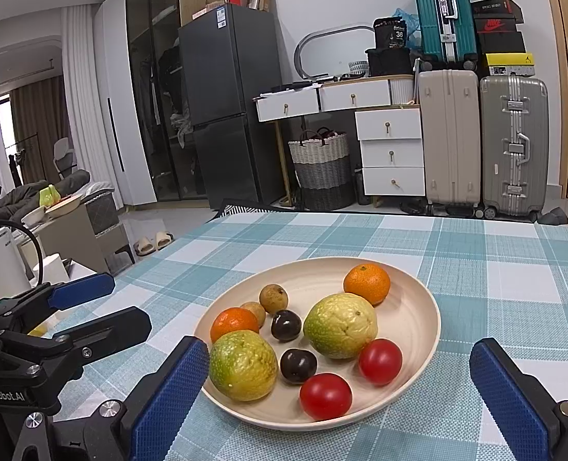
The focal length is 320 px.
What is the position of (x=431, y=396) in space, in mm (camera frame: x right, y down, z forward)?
(93, 109, 169)

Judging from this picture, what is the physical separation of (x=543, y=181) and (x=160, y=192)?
9.815 feet

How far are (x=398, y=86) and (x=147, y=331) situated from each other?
5.386 ft

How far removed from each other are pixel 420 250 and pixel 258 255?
213mm

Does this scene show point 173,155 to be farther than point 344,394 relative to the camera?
Yes

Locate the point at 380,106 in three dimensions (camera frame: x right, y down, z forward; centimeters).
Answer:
(47.5, -65.3, 150.2)

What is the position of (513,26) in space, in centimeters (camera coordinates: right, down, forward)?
(108.6, -109.3, 104.1)

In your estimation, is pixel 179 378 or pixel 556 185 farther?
pixel 556 185

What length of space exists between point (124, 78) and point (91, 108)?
63.4 centimetres

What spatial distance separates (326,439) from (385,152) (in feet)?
5.26

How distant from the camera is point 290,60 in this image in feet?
6.88

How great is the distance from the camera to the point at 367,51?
57.59 inches

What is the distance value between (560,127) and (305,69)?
1.74 meters

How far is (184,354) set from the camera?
0.317 feet

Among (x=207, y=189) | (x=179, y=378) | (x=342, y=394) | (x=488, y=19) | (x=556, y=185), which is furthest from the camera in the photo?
(x=207, y=189)

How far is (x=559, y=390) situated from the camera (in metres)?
0.13

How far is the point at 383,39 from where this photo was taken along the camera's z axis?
137.6 centimetres

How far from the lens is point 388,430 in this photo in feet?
0.51

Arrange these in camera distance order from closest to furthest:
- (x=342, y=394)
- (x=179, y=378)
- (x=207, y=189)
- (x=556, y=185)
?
(x=179, y=378) → (x=342, y=394) → (x=556, y=185) → (x=207, y=189)

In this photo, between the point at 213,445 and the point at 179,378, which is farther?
the point at 213,445

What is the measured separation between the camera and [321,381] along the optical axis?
0.557 feet

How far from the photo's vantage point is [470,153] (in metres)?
1.33

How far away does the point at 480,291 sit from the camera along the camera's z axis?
252 millimetres
